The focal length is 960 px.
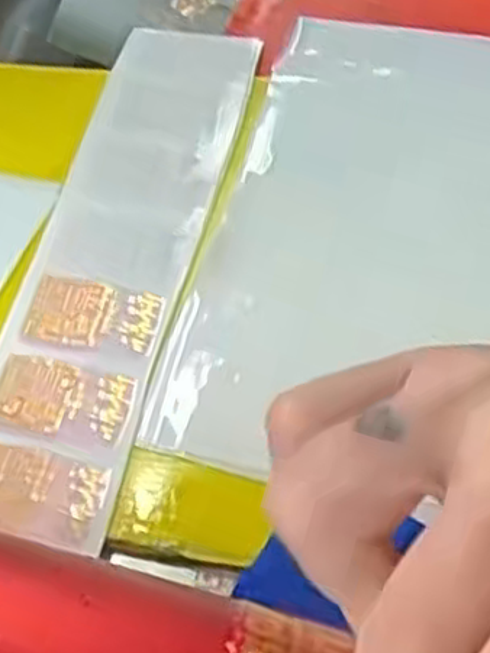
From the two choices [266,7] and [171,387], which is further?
[266,7]

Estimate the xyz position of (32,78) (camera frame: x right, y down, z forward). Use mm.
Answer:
(-110, -128, 495)

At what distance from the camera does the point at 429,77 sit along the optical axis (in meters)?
0.468

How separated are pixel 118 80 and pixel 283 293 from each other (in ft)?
0.519

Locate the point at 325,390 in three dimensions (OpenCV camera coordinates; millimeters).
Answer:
(16, 13, 191)

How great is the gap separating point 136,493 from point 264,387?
0.067 meters

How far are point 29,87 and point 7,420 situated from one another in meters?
0.190

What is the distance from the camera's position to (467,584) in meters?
0.158

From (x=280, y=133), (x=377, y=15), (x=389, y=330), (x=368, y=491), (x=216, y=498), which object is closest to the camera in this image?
(x=368, y=491)

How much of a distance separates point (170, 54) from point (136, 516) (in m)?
0.253

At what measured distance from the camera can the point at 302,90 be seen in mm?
465

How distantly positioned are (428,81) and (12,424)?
0.256 metres

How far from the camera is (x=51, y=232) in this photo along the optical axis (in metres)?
0.442

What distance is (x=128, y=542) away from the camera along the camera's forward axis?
36.3 centimetres

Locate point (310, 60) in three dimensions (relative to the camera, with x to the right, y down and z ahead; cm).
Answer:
(3.4, -13.6, 48.3)

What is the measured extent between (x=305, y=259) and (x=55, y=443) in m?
0.131

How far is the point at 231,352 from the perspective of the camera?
401mm

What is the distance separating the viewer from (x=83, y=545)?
36.6 cm

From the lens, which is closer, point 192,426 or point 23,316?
point 192,426

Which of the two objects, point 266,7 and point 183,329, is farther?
point 266,7

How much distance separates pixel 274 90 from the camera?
47.2 centimetres

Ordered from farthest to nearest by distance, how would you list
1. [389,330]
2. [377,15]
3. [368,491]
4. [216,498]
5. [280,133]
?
[377,15] → [280,133] → [389,330] → [216,498] → [368,491]

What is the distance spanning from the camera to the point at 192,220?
0.437m
